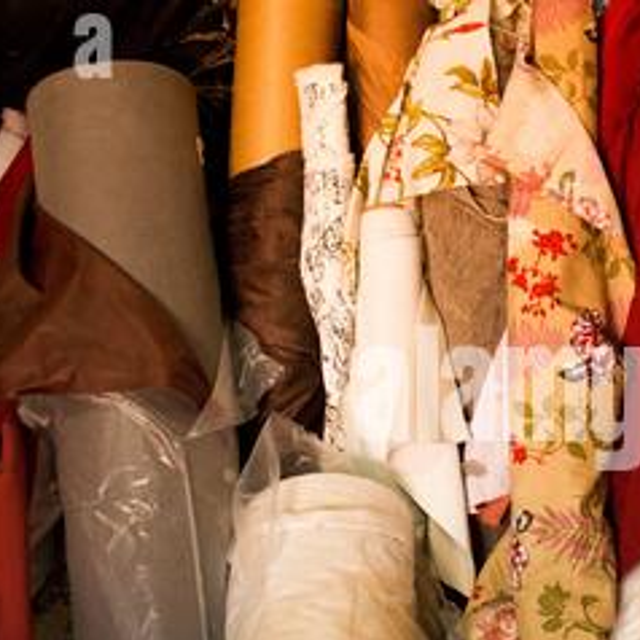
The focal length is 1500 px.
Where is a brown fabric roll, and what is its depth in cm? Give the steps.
Position in the image: (275, 283)
Opposite edges: (259, 168), (299, 423)
Size in pixels = sqrt((299 - 259)^2 + (423 - 168)^2) = 258 px
Real size ≈ 33.1 cm
Depth = focal length * real size / size in pixels = 1500 * 33.1 / 258 = 192.4 cm
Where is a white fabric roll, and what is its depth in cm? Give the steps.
Position in the image: (410, 388)
Opposite edges: (372, 211), (447, 584)
Size in pixels = sqrt((447 - 372)^2 + (584 - 211)^2) = 380 px
Real size ≈ 46.0 cm
Depth = focal length * real size / size in pixels = 1500 * 46.0 / 380 = 181.6 cm
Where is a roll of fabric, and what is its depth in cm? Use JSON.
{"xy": [127, 407], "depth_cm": 171.3}
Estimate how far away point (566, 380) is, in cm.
173.5
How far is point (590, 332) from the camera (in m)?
1.753
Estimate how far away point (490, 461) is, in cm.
179.4
